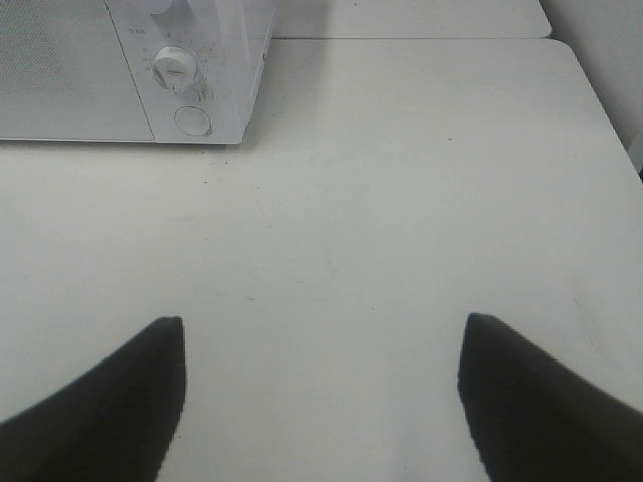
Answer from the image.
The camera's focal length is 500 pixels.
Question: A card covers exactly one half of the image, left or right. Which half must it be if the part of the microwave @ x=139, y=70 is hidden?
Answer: left

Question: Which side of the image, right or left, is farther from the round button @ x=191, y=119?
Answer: right

